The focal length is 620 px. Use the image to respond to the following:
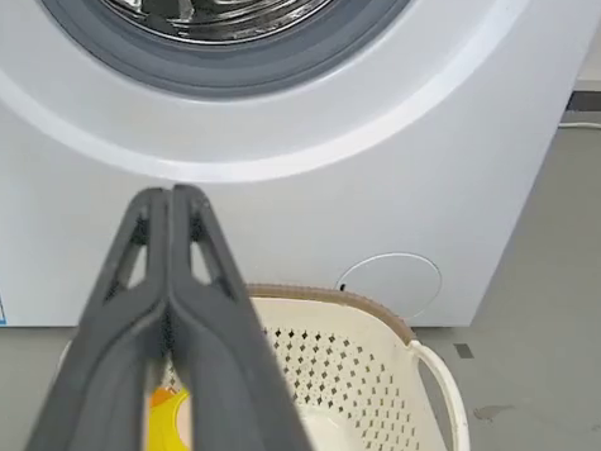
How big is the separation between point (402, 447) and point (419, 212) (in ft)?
0.699

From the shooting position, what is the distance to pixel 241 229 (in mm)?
604

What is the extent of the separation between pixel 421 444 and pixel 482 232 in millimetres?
228

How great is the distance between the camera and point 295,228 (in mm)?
617

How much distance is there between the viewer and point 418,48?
534 mm

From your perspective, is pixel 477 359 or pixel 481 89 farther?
pixel 477 359

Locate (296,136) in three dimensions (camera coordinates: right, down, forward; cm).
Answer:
(-0.5, -8.1, 56.7)

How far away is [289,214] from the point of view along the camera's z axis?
1.983ft

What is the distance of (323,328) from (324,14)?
290 millimetres

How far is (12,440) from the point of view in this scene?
1.930ft

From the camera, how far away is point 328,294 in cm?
58.9

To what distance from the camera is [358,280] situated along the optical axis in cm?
67.9

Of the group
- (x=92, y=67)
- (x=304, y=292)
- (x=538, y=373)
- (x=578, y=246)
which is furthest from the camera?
(x=578, y=246)

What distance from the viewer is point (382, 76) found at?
0.545 metres

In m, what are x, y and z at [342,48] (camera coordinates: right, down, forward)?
(0.034, -0.148, 0.523)

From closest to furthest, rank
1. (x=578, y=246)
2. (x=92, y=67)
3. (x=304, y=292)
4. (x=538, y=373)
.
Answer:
(x=92, y=67) → (x=304, y=292) → (x=538, y=373) → (x=578, y=246)

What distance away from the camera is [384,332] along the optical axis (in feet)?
1.923

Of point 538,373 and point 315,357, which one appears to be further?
point 538,373

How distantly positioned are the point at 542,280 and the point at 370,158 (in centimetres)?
42.0

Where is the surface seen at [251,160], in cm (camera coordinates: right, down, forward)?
(-4.7, -6.0, 57.4)

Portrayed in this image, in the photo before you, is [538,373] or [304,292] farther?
[538,373]

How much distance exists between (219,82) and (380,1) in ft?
0.481

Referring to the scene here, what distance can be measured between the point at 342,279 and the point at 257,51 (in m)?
0.263
